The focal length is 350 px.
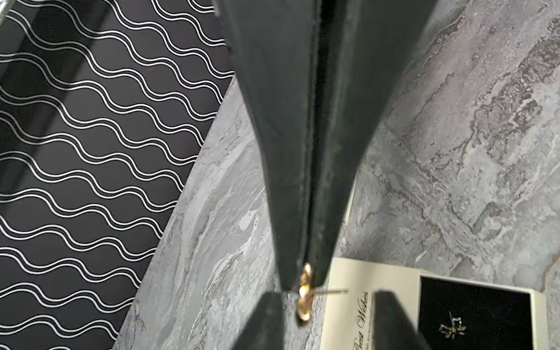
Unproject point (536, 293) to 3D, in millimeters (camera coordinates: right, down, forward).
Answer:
(145, 62, 189)

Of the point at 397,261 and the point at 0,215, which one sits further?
the point at 0,215

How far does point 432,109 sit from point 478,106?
4.1 centimetres

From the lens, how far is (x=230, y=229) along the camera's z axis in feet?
1.605

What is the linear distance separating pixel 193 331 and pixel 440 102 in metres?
0.392

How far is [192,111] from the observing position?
0.644 meters

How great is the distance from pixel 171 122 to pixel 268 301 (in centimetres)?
58.1

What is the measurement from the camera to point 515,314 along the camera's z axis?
194 millimetres

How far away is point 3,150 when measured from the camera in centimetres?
53.9

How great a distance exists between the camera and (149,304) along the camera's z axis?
0.601m

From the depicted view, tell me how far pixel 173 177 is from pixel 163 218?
0.224 feet

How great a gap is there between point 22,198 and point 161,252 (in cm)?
20.4

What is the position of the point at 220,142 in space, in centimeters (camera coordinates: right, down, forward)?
(-9.4, -5.4, 59.2)

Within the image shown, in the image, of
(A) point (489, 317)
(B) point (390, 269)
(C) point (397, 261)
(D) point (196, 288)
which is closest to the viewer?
(A) point (489, 317)

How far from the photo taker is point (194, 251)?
545 millimetres

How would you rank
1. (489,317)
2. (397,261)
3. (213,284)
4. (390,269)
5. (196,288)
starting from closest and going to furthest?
(489,317), (390,269), (397,261), (213,284), (196,288)

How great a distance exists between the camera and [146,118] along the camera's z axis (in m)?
0.614

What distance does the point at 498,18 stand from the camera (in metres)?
0.260

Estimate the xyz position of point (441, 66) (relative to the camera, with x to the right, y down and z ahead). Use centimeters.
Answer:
(15.1, -9.4, 29.5)

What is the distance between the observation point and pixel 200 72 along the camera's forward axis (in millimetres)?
637

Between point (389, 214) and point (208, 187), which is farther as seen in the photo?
point (208, 187)

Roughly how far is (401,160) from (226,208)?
0.924 ft

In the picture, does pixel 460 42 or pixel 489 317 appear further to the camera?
pixel 460 42
